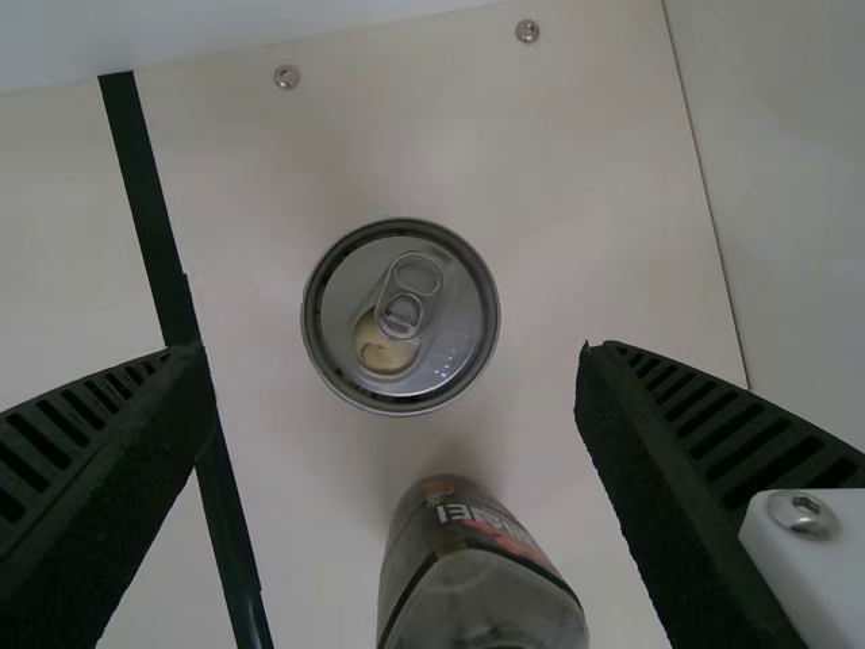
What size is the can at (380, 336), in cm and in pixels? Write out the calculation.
True span ≈ 5.4 cm
Endpoints: (330, 387), (470, 246)
Span in the image = √((470 − 330)² + (387 − 246)²) = 199 px
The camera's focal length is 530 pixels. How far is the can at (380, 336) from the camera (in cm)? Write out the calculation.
Depth = focal length × true span / span in the image = 530 × 5.4 / 199 = 14.4 cm
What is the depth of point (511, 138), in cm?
30.2
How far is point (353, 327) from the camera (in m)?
0.15
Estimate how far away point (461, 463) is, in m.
0.30
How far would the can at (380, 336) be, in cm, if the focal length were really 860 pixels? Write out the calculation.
Depth = focal length × true span / span in the image = 860 × 5.4 / 199 = 23.3 cm
